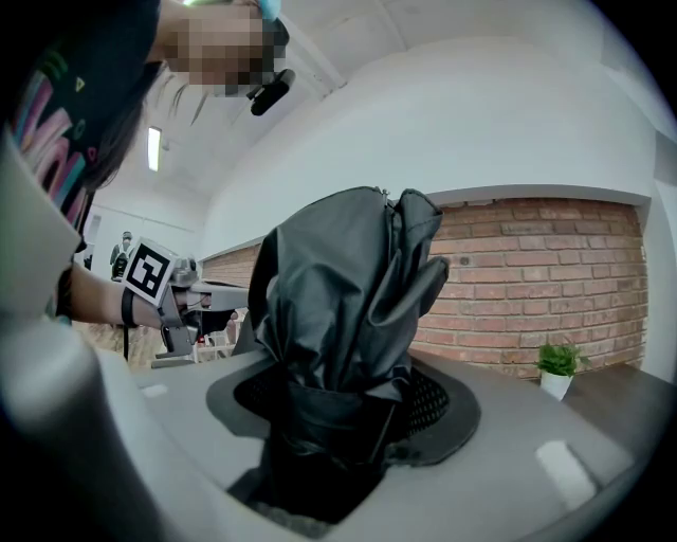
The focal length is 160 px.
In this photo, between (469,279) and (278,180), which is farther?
(278,180)

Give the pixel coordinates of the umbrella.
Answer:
(341, 319)

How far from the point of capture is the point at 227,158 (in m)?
2.193

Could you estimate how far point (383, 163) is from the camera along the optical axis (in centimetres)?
60.7

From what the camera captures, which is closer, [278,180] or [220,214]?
[278,180]

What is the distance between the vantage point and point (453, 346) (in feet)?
1.552

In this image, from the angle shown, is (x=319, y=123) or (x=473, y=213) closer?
(x=473, y=213)

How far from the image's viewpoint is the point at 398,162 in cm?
56.6

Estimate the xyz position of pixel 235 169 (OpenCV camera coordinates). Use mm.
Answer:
(-1890, -1783, 2308)

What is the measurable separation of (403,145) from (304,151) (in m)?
0.766

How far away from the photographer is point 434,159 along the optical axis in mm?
479

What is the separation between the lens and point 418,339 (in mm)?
552

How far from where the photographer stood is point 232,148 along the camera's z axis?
1996 mm

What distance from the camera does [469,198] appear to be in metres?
0.459

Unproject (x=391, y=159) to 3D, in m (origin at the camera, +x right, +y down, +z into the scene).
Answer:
(0.224, -0.466, 0.585)

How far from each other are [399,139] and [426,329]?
0.820 meters

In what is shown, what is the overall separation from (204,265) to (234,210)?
221.1 cm

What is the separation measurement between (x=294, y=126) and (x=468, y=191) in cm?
165.3
